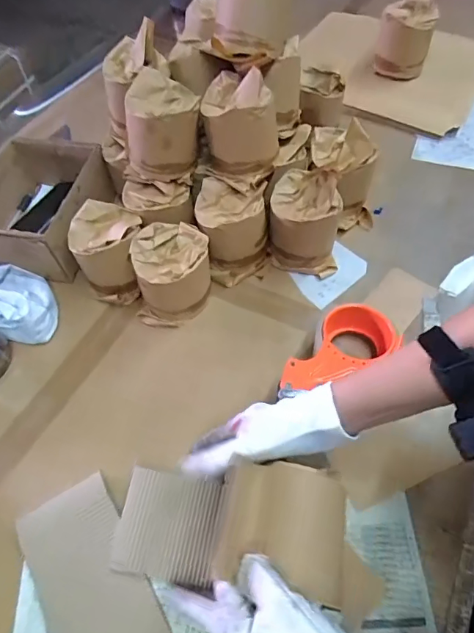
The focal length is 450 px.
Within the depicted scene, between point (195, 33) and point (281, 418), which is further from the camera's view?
point (195, 33)

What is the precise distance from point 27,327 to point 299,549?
1.362ft

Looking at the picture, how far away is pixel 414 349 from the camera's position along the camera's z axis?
0.37 metres

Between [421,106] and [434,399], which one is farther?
[421,106]

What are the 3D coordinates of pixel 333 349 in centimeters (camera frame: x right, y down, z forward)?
(10.6, 3.7, 49.5)

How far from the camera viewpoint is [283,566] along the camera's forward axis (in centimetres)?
35.5

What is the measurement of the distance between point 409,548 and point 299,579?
0.14m

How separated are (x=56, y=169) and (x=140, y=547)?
593 millimetres

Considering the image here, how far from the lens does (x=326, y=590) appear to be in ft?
1.14

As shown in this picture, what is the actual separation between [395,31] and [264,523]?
866 mm

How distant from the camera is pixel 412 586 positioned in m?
0.41

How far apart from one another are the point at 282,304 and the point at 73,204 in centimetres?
32.5

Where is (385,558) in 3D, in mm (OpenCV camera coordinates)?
(141, 229, 426)

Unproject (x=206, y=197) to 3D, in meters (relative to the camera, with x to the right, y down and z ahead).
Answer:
(-0.041, -0.162, 0.609)

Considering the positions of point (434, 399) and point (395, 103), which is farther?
point (395, 103)

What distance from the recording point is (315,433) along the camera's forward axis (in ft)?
1.24

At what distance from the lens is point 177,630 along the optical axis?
40.5 cm

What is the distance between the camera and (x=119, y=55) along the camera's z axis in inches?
25.54

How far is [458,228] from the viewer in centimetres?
66.3

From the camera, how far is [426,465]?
1.509ft

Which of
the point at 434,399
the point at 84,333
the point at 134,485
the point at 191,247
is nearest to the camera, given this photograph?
the point at 434,399

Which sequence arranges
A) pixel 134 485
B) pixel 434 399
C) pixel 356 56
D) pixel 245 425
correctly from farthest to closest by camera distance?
pixel 356 56, pixel 134 485, pixel 245 425, pixel 434 399

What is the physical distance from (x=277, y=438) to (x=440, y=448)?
0.19m
